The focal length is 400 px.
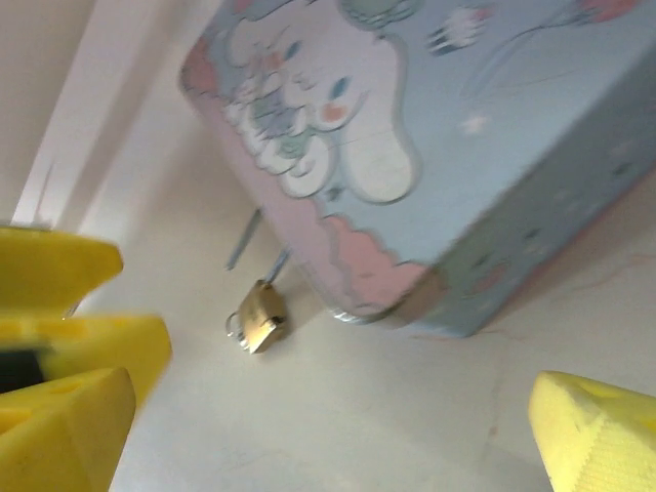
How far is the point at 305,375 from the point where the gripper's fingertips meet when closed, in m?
0.107

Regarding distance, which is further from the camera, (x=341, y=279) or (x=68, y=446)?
(x=341, y=279)

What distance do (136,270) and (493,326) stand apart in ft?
0.901

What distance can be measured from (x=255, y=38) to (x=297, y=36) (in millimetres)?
27

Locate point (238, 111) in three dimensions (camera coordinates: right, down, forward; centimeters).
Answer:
(-3.4, -5.3, 15.9)

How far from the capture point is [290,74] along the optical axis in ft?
0.475

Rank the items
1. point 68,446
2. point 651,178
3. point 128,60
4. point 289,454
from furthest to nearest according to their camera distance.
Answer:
point 128,60 → point 289,454 → point 651,178 → point 68,446

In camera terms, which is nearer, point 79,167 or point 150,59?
point 150,59

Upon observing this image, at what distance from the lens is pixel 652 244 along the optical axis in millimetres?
128

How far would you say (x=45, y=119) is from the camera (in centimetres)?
62.3

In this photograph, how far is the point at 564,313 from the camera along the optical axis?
0.452 ft

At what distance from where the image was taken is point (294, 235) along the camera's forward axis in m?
0.124

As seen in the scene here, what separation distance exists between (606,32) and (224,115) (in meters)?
0.128

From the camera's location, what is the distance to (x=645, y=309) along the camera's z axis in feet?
0.411

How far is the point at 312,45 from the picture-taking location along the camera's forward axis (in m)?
0.142

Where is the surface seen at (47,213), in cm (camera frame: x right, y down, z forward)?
(-33.7, -3.7, 48.4)

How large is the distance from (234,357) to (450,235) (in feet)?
0.559

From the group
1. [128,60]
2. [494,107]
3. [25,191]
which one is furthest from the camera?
[25,191]

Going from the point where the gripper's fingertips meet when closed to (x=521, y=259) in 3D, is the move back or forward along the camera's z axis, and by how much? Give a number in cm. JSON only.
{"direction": "forward", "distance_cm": 3.1}

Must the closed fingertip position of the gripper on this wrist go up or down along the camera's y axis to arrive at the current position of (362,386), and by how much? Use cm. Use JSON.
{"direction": "down", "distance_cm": 2.9}

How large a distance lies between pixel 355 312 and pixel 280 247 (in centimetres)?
13.2

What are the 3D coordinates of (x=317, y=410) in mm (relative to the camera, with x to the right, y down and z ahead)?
(-3, 77, 187)

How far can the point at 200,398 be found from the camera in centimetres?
23.7

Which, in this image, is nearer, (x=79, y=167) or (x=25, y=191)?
(x=79, y=167)

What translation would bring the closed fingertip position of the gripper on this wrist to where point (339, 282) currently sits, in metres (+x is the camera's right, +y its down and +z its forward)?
(0.002, -0.024, 0.015)

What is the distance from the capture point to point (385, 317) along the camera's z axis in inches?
3.94

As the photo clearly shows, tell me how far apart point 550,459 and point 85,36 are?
2.446 feet
